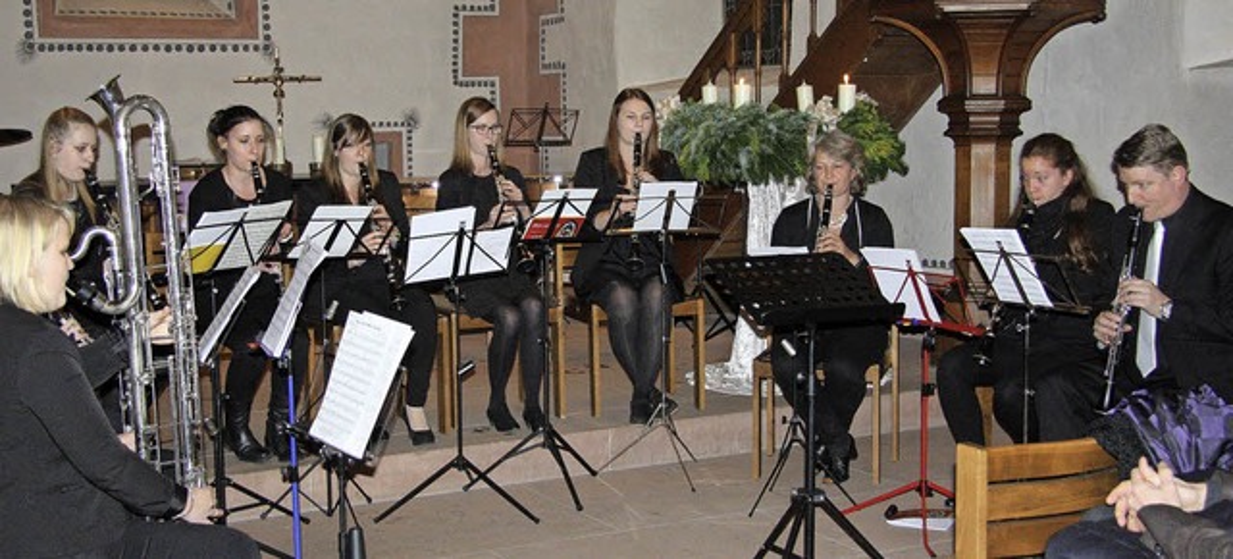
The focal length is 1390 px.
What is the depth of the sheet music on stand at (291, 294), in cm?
370.5
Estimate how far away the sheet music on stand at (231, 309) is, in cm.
360.0
